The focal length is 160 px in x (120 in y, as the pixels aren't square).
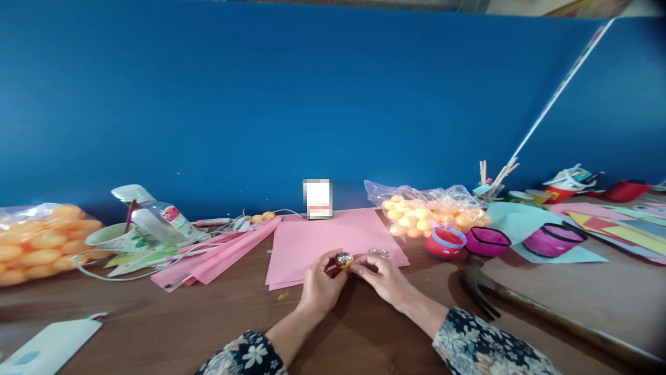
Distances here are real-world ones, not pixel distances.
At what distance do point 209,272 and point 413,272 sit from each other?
16.50 inches

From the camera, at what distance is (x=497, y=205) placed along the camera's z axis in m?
0.53

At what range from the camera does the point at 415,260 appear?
14.54 inches

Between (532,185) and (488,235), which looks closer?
(488,235)

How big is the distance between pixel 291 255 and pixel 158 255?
0.32 m

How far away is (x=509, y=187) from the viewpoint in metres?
0.59

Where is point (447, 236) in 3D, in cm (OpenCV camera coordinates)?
(26.6, 15.0, 38.9)

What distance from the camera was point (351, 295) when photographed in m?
0.30

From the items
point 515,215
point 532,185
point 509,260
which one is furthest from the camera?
point 532,185

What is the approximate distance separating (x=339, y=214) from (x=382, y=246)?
7.30 inches

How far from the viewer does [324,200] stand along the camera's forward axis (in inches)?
19.54

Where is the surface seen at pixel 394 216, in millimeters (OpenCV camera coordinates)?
(174, 107, 483)

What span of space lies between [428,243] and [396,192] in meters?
0.18

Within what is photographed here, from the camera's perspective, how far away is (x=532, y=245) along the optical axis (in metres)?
0.38

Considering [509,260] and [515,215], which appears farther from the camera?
[515,215]

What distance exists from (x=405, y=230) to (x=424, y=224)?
0.166 feet

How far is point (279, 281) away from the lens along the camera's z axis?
0.32m

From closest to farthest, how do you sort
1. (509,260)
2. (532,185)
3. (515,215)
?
(509,260) < (515,215) < (532,185)

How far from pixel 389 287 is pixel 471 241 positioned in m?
0.26

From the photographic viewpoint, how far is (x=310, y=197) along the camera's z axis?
1.530 feet

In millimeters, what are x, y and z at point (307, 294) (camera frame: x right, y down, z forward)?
(-46, 225, 262)

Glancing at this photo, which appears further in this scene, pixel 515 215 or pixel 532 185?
pixel 532 185

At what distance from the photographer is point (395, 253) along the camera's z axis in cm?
38.6
